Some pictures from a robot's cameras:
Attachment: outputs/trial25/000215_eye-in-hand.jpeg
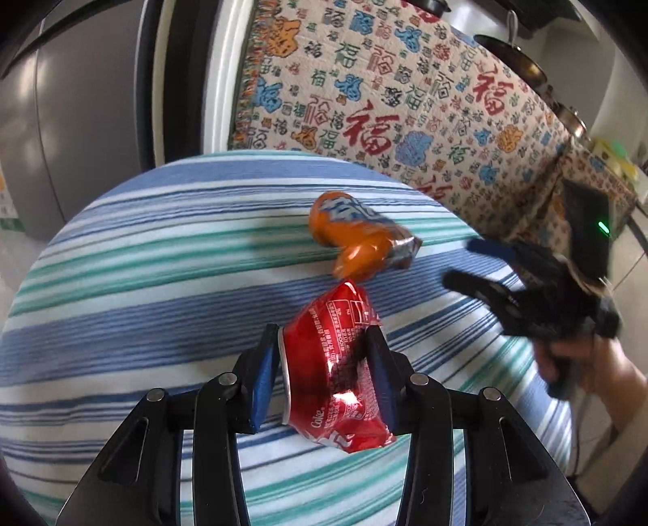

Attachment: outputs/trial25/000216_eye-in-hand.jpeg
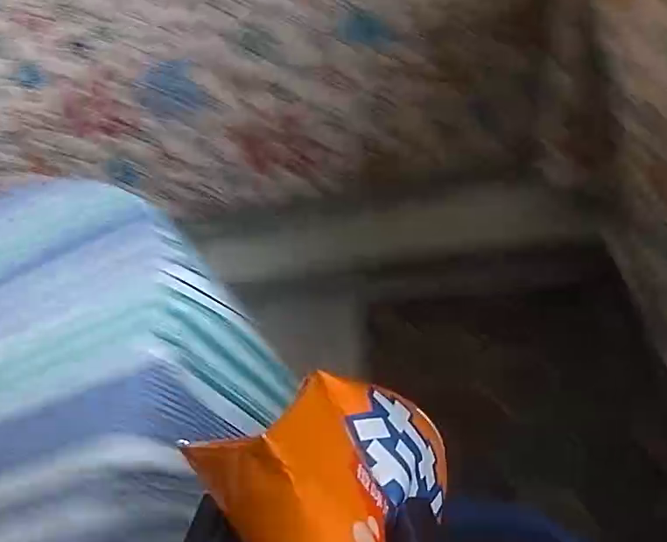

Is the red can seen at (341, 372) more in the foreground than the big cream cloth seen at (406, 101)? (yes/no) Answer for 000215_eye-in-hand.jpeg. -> Yes
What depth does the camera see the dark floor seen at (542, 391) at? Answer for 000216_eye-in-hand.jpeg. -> Approximately 0.709 meters.
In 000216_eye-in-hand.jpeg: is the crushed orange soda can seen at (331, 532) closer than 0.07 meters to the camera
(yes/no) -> No
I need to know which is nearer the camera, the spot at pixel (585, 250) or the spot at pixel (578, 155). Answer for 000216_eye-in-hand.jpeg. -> The spot at pixel (578, 155) sits closer.
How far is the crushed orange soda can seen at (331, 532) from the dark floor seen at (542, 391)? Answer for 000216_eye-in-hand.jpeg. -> It's about 0.696 meters.
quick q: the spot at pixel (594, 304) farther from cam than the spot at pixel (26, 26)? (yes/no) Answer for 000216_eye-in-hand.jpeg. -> Yes
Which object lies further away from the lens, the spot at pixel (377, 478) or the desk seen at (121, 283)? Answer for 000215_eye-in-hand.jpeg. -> The desk seen at (121, 283) is farther.
